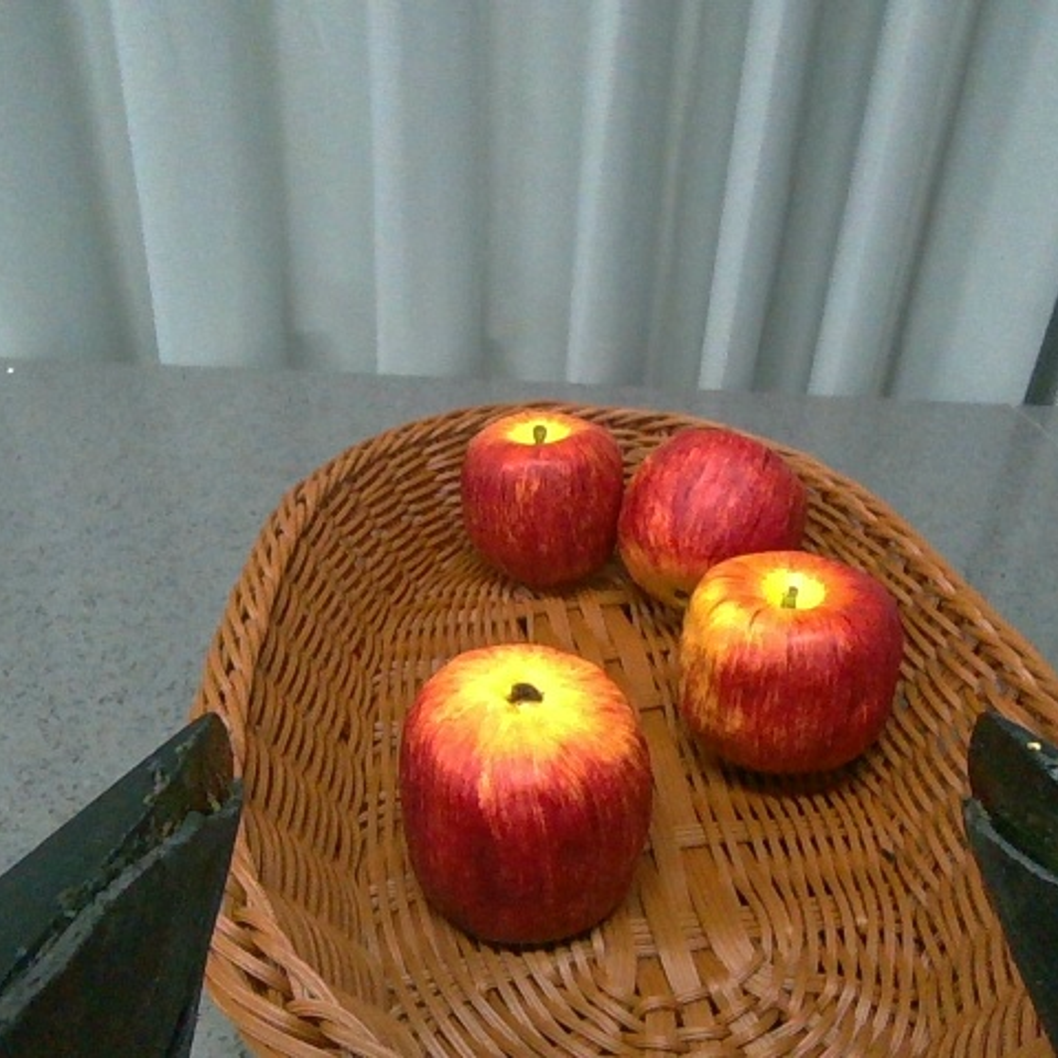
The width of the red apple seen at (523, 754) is 2.5 inches.
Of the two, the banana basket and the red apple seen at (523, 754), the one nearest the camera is the red apple.
